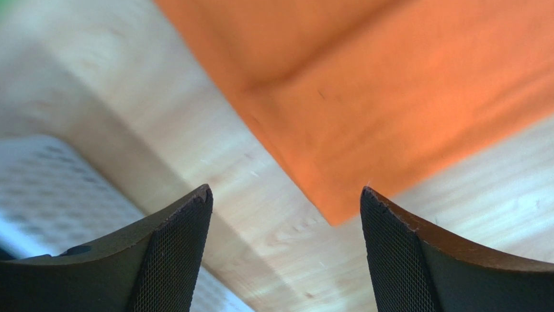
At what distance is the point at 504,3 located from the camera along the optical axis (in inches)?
7.41

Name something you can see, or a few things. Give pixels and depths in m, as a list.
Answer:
- basket [40, 186]: 0.198 m

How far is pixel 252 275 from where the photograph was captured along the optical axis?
0.31m

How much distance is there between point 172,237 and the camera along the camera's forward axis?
0.10 meters

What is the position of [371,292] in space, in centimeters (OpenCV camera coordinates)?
(9.5, 13.7, 31.1)

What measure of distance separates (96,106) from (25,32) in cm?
6.3

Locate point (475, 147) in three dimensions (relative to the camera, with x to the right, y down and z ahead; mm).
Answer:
(153, -6, 234)

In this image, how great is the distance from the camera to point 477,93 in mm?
215

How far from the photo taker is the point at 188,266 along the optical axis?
116 millimetres

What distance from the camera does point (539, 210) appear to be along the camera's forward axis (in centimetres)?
25.5

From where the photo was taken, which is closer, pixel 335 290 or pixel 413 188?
pixel 413 188

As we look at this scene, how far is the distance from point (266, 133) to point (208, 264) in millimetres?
152

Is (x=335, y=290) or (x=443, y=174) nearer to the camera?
(x=443, y=174)

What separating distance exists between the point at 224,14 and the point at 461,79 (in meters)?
0.17

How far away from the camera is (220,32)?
0.683ft

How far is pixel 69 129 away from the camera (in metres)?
0.25

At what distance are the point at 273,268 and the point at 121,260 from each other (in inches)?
9.87

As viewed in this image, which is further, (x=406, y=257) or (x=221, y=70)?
(x=221, y=70)
